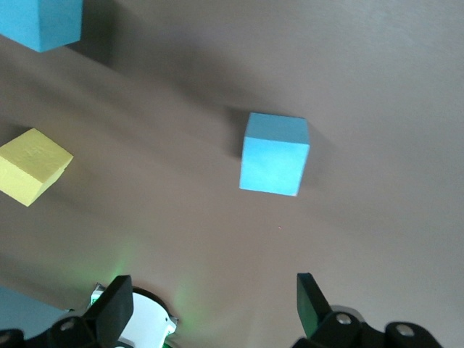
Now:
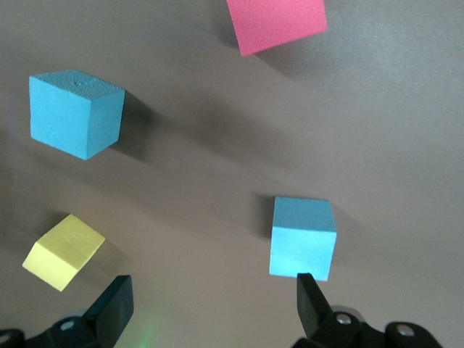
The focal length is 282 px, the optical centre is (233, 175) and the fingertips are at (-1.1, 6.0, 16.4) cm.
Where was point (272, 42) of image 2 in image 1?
out of view
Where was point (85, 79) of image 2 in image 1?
out of view
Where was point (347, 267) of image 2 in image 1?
[318, 189]
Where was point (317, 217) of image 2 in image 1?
[291, 131]
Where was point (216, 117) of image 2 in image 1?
[189, 18]
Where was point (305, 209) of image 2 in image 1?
[280, 124]
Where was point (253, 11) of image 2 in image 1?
out of view
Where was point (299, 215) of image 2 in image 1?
[273, 128]
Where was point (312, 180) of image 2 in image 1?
[289, 95]
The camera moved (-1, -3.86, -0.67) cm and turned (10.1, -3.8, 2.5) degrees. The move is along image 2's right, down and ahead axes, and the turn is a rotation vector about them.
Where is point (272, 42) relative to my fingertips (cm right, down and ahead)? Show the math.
Match in image 1: out of view, so can't triangulate
Depth by eye ≈ 19.4 cm
Right of the camera = (x − centre x) × depth / focal length = (272 − 233) × 19.4 / 282 = 2.7 cm
Down from the camera = (y − centre y) × depth / focal length = (42 − 175) × 19.4 / 282 = -9.1 cm
From the fingertips = (right, down, depth) − fingertips = (2.7, -9.1, 19.4) − (-1.1, 6.0, 16.4) = (3.8, -15.1, 3.0) cm
Is that point where the fingertips would close? no
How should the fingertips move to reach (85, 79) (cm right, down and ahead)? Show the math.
Match in image 1: out of view, so can't triangulate
Depth by eye ≈ 27.8 cm
Right of the camera ≈ -14.8 cm
Down from the camera ≈ -9.6 cm
From the fingertips = (right, down, depth) − fingertips = (-14.8, -9.6, 27.8) − (-1.1, 6.0, 16.4) = (-13.7, -15.6, 11.4) cm
Is that point where the fingertips would close? no
